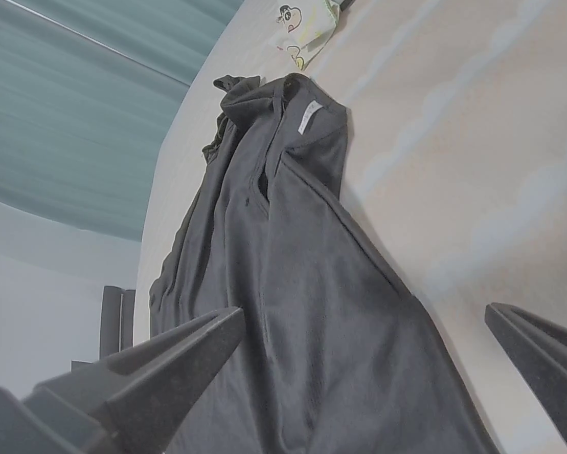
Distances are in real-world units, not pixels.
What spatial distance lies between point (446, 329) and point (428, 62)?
15.8cm

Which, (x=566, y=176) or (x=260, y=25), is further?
(x=260, y=25)

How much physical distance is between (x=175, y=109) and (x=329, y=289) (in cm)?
182.6

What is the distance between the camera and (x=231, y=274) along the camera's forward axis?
0.25m

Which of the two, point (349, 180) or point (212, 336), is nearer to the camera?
point (212, 336)

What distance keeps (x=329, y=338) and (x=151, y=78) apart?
1.79 metres

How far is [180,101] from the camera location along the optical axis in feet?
5.21

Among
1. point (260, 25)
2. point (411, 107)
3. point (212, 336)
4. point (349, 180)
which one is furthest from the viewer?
point (260, 25)

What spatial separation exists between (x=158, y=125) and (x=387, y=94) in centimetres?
188.2

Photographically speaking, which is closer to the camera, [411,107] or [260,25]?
[411,107]

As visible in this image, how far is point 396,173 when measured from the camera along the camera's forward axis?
0.14 meters

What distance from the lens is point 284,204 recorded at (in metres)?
0.18

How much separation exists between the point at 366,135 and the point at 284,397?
18.7 cm

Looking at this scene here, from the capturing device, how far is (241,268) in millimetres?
255

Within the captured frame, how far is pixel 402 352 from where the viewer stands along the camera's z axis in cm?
11.3

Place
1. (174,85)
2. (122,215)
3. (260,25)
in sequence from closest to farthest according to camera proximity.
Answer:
(260,25)
(174,85)
(122,215)

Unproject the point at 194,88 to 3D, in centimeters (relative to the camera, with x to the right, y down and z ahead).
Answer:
(-41.6, -57.6, 106.6)

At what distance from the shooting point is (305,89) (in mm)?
242

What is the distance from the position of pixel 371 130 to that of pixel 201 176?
1.269ft

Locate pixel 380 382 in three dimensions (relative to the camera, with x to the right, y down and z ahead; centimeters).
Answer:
(4.3, 7.9, 11.9)

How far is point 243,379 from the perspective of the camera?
21.4cm

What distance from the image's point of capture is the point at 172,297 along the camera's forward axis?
1.529 feet

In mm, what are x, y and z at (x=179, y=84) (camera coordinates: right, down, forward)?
(-681, -833, 1492)
